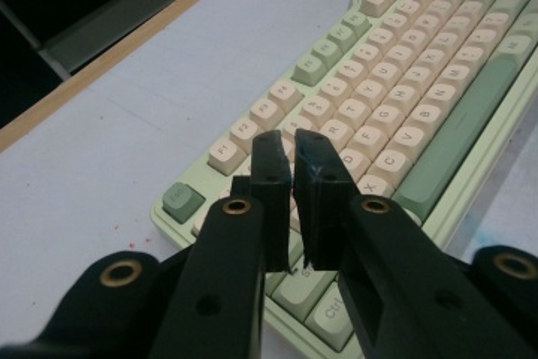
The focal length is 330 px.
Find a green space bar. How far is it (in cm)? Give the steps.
Pixel: (416, 196)
Opposite edges: (444, 123), (473, 142)
Span in the image = sqrt((473 - 444)^2 + (142 - 123)^2) = 35 px
Physical span: about 1.7 cm
Depth = focal length * physical span / span in the image = 330 * 1.7 / 35 = 16.0 cm
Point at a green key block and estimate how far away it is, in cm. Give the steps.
Pixel: (183, 201)
Opposite edges: (169, 189), (193, 213)
Span in the image = sqrt((193 - 169)^2 + (213 - 189)^2) = 34 px
Physical span: about 1.9 cm
Depth = focal length * physical span / span in the image = 330 * 1.9 / 34 = 18.4 cm
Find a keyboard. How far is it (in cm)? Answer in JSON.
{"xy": [416, 78], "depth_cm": 19.5}
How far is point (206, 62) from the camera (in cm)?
33.1
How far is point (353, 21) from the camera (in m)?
0.235
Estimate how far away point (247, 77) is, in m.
0.296
